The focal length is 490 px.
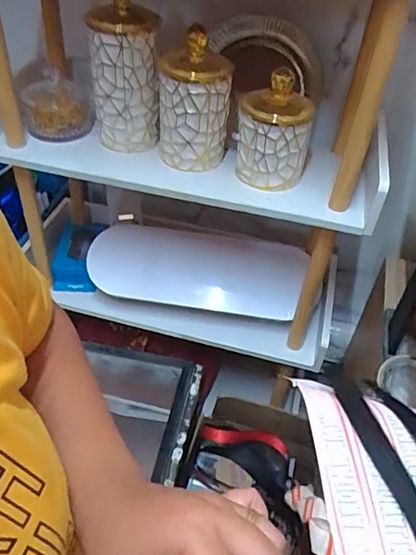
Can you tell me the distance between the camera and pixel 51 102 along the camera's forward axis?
0.69 metres

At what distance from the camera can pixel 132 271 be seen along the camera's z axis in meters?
0.87

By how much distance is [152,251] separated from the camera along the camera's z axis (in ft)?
2.90

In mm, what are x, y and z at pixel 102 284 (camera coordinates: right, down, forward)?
(-184, 12, 846)

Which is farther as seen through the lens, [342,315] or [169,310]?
[342,315]

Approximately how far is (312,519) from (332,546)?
0.02 meters

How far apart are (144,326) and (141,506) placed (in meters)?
0.61

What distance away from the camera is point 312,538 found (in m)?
0.39

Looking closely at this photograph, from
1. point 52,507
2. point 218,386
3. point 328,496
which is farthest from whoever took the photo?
point 218,386

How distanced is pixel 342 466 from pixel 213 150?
42.0 centimetres

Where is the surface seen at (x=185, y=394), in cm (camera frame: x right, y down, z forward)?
(-4.1, 21.9, 91.9)

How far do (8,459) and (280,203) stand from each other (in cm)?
49.7

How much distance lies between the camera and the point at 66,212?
0.99m

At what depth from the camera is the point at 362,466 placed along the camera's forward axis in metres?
0.43

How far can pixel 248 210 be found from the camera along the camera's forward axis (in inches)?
25.59

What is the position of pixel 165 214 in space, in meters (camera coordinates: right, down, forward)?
(-0.083, -0.123, 0.941)

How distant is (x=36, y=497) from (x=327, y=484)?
264 millimetres

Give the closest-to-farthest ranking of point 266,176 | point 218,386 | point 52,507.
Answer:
point 52,507 < point 266,176 < point 218,386

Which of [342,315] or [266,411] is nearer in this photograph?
[266,411]

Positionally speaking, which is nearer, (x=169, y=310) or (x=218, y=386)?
(x=169, y=310)

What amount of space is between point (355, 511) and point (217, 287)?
1.607 feet

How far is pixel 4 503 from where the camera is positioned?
23.0 centimetres

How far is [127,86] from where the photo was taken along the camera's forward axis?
2.058 feet
